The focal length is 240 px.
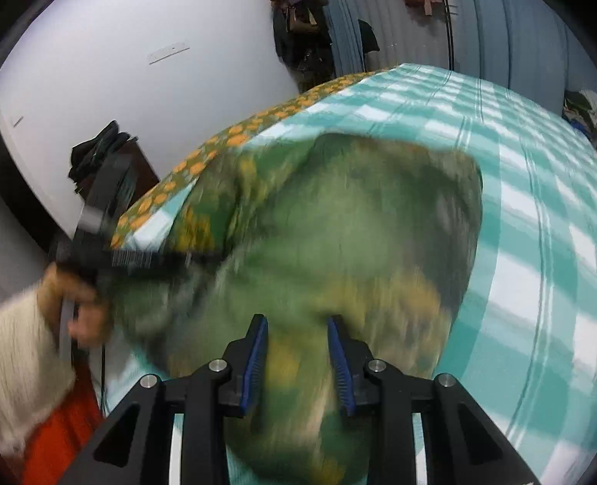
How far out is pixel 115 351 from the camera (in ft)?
0.671

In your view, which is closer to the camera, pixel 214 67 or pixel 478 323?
pixel 478 323

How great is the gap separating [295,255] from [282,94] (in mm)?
2482

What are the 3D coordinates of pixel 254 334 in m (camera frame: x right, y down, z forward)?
(-0.019, 0.039, 0.095)

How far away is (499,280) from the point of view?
0.175m

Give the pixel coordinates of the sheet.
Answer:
[531, 261]

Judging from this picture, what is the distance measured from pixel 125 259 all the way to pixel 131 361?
0.148 m

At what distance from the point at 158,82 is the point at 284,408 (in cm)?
192.7

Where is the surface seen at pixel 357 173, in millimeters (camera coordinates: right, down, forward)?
(42, -50, 162)

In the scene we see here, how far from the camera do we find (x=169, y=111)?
1.372 metres

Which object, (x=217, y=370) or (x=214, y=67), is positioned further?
(x=214, y=67)

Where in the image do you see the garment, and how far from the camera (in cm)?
(339, 230), 14.0 cm

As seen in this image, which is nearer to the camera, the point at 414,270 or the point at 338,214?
the point at 414,270

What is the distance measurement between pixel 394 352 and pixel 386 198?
0.313 ft

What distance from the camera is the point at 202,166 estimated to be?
18.30 inches

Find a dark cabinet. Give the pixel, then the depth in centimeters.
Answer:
[143,167], 99.6 centimeters

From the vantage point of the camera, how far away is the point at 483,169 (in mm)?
297

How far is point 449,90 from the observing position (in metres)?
0.634

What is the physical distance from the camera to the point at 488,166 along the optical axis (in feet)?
0.986

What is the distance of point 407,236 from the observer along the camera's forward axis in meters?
0.133
